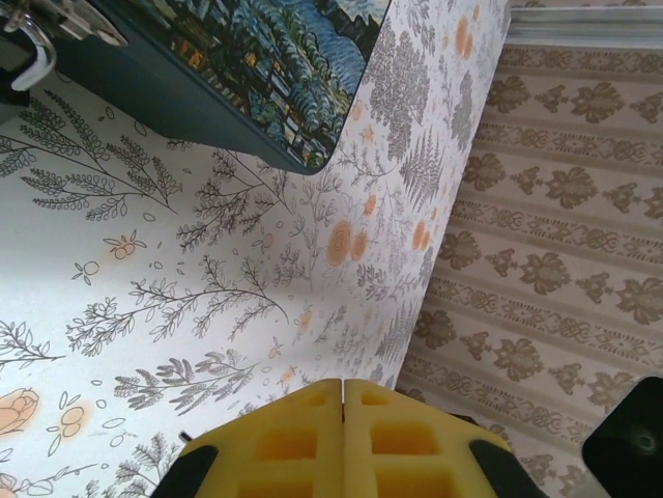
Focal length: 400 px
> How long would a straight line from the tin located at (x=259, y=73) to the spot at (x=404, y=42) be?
0.280 m
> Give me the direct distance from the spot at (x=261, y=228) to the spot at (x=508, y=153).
0.570 m
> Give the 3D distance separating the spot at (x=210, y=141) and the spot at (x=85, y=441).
0.142 m
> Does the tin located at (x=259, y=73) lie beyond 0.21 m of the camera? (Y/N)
N
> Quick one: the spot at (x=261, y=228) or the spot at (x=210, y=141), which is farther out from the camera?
The spot at (x=261, y=228)
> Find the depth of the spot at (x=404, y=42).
0.338 m
